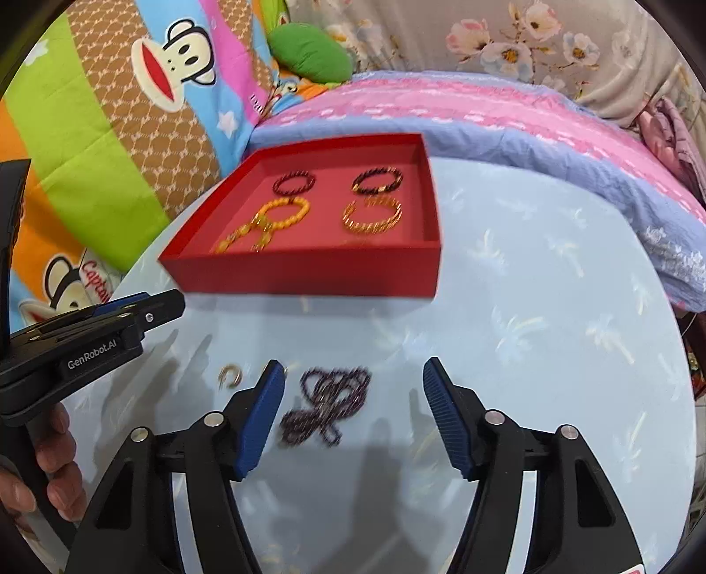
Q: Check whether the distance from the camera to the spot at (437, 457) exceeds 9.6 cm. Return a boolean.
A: True
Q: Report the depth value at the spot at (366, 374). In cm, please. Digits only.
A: 16.5
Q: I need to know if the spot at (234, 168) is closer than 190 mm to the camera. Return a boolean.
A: False
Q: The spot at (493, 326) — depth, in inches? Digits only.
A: 6.7
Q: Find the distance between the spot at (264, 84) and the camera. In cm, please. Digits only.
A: 50.3
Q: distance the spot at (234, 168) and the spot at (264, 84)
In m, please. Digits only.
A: 0.281
